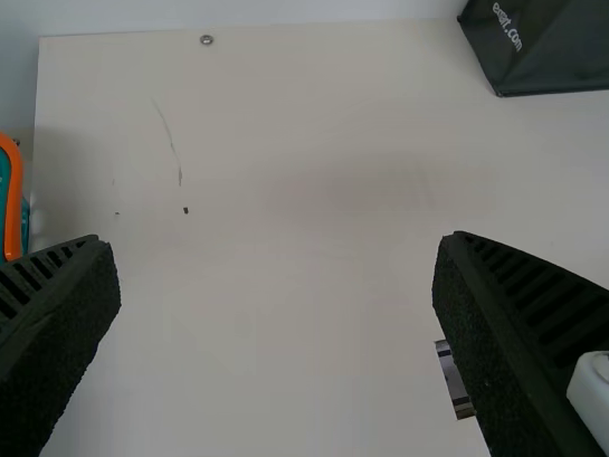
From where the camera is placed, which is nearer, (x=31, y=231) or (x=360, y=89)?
(x=31, y=231)

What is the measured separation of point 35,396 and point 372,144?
393mm

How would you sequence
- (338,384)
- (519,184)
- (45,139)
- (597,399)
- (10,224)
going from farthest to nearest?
(519,184), (45,139), (338,384), (10,224), (597,399)

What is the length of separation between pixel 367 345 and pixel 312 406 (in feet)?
0.208

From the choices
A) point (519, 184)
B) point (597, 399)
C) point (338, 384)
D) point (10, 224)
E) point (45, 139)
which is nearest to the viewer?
point (597, 399)

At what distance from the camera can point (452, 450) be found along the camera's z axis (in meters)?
0.333

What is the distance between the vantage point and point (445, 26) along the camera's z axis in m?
0.524

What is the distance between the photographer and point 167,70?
44.3cm

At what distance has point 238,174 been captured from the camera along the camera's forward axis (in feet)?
1.327

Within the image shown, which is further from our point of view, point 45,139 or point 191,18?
point 191,18

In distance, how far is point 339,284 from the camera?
0.374 m

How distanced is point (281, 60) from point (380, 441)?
0.377 metres

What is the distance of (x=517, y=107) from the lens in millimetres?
484

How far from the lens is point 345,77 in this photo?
469mm

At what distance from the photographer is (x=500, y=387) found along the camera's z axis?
79 mm

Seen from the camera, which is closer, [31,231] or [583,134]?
[31,231]

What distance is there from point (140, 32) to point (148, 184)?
18.9 centimetres

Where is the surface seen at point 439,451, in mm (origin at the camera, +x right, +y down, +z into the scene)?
(101, 167, 331)

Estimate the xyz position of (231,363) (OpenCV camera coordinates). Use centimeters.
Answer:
(-5.5, 10.3, 33.8)

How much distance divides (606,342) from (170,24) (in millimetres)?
493

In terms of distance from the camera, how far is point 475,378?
91 mm

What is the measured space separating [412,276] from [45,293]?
33.1 cm

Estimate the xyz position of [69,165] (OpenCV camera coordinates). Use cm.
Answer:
(-21.1, -5.6, 38.7)
